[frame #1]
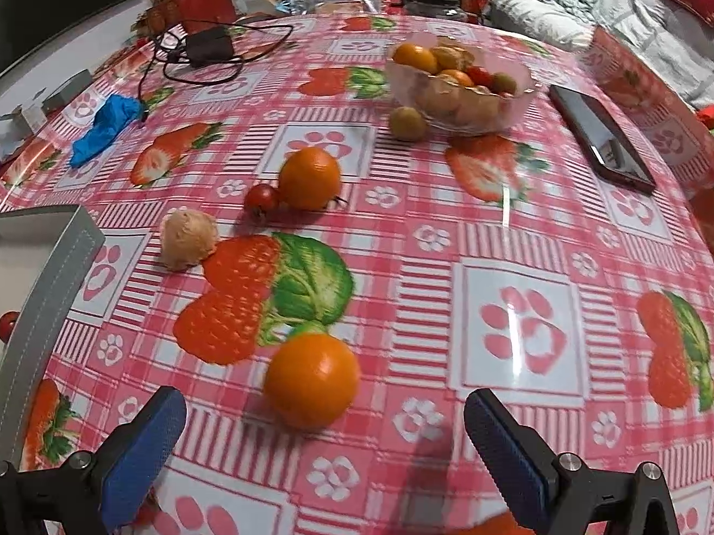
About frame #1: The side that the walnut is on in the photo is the left.
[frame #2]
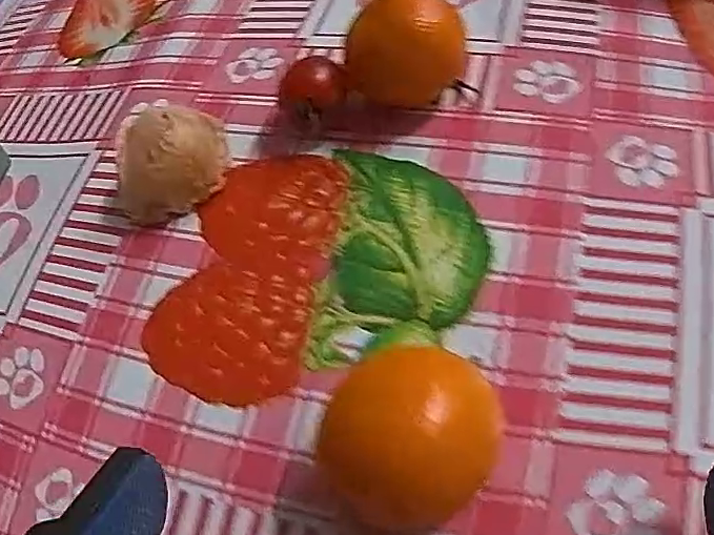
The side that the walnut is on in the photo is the left.
